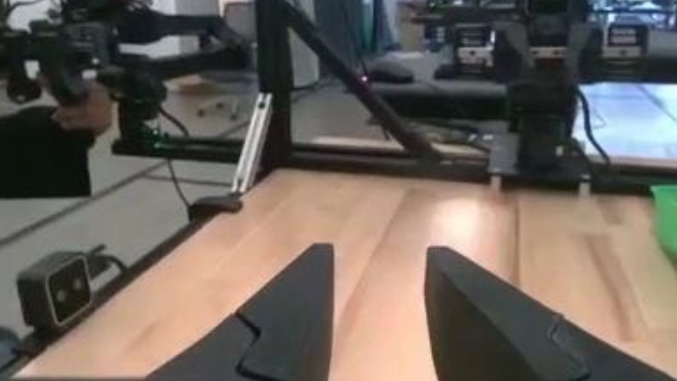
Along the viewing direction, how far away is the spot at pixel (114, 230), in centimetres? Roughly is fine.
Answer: It's about 254 centimetres away.
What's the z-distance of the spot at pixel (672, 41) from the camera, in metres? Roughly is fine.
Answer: 1.11 metres from the camera.
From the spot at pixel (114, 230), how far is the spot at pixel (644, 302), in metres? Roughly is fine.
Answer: Best guess: 2.42 metres.
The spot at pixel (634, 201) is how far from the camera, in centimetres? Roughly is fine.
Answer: I'd estimate 68 centimetres.
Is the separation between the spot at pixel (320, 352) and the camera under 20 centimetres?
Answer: yes
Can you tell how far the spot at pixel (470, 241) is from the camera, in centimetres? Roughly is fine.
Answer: Maybe 58 centimetres.
